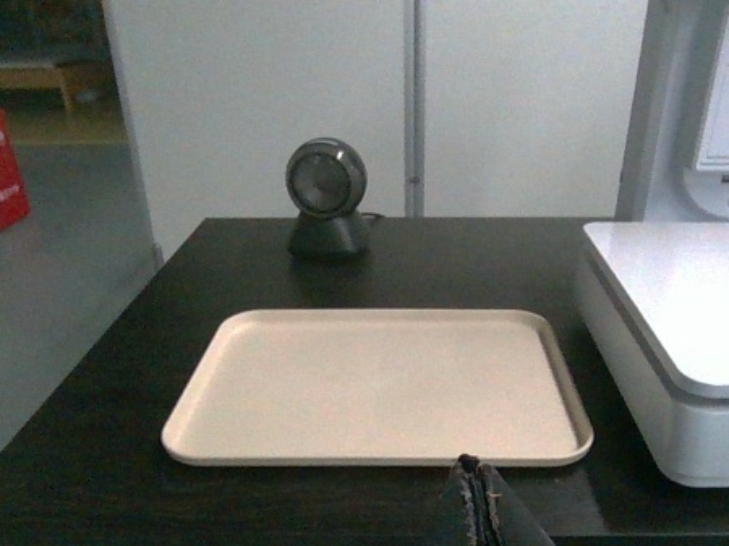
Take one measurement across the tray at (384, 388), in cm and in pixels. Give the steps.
True size ≈ 29.7 cm
Endpoints: (187, 388), (574, 388)
Apparent size = 574 − 187 = 387 px
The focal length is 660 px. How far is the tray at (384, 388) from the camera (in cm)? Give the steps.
Depth = focal length × true size / apparent size = 660 × 29.7 / 387 = 50.7 cm
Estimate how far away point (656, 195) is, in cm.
67.2
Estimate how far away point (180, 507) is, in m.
0.41
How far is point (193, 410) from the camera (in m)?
0.49
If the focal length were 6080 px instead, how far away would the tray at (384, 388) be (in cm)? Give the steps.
Depth = focal length × true size / apparent size = 6080 × 29.7 / 387 = 466.6 cm
